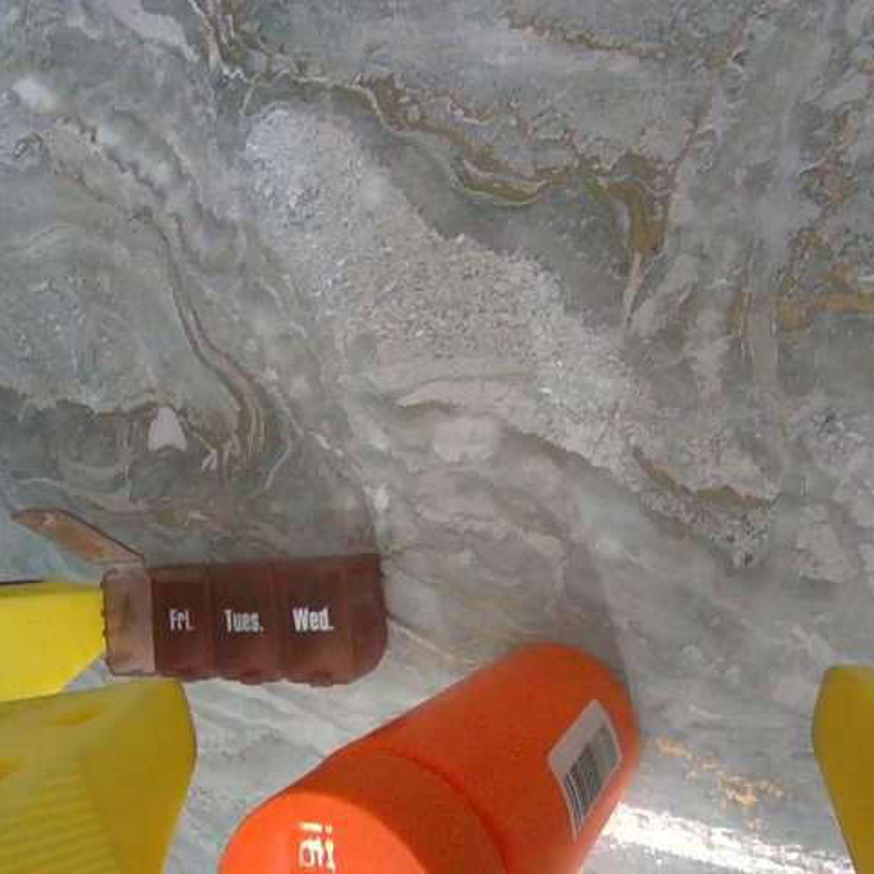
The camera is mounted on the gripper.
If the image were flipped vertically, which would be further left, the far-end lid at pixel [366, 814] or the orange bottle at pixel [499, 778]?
The far-end lid.

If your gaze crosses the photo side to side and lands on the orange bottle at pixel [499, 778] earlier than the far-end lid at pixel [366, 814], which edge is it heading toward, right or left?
Left.

